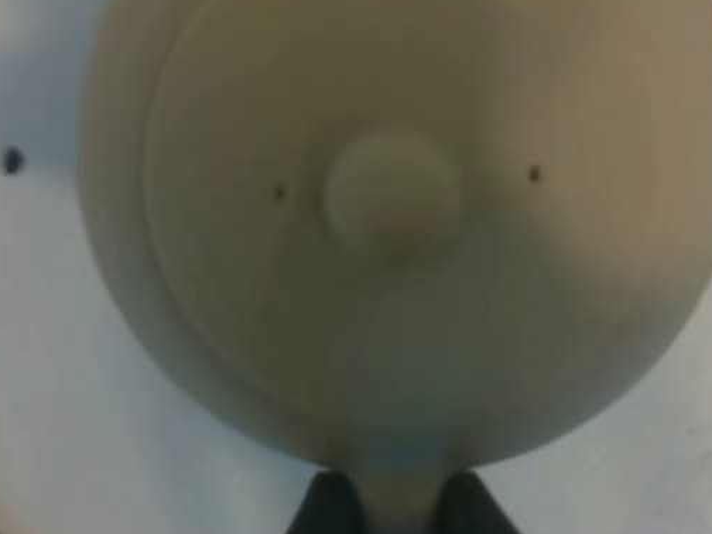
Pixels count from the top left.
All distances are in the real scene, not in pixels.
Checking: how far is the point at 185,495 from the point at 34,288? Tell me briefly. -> Just about 7.5 centimeters.
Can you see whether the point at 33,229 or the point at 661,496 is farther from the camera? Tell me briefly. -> Looks like the point at 33,229.
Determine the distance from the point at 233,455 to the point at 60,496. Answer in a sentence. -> My estimate is 6.4 centimeters.
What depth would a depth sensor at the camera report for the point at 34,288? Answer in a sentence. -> The point at 34,288 sits about 25.3 centimeters away.
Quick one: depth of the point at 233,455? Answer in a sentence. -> It's about 24.8 centimeters away.
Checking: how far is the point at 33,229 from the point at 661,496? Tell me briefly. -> Straight line: 18.4 centimeters.
